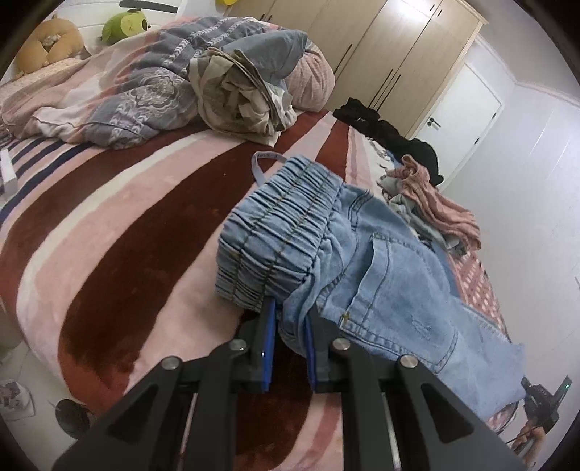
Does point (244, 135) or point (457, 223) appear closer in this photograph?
point (244, 135)

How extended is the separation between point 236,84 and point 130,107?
17.7 centimetres

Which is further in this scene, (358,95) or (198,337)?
(358,95)

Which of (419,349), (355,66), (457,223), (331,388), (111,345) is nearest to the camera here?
(331,388)

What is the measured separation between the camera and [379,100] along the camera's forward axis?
5.199 feet

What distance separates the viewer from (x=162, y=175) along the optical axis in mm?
230

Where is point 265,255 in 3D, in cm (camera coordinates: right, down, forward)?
(-1.2, 0.6, 11.8)

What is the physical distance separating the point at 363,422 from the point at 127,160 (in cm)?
33.4

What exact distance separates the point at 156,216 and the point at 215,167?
123 mm

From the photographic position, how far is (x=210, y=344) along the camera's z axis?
142 mm

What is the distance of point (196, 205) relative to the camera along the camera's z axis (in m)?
0.222

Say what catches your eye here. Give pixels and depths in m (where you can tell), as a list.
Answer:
- striped blanket [127,225]: 0.170 m
- jeans [381,275]
- gathered elastic waistband [276,232]: 0.124 m

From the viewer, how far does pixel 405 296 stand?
0.148 meters

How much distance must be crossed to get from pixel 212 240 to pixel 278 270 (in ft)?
0.359

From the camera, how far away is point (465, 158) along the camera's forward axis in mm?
2072

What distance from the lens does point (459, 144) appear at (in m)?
2.009

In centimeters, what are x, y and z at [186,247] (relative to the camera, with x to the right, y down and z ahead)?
(-9.1, 0.4, 18.4)

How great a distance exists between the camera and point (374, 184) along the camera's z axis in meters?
0.507
